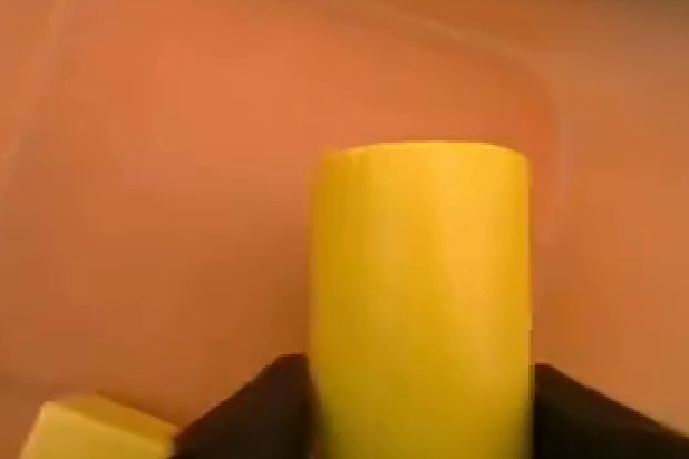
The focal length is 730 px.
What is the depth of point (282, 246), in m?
0.147
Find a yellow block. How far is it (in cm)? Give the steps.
Position in the image: (420, 297)
Edge pixels: (317, 394), (529, 394)
Apparent span = 529 - 317 = 212 px
Physical span ≈ 2.8 cm
Depth = focal length × physical span / apparent span = 730 × 2.8 / 212 = 9.6 cm
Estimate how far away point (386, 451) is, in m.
0.090
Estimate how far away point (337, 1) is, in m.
0.155
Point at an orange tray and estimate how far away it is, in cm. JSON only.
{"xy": [43, 63], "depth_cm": 14.5}
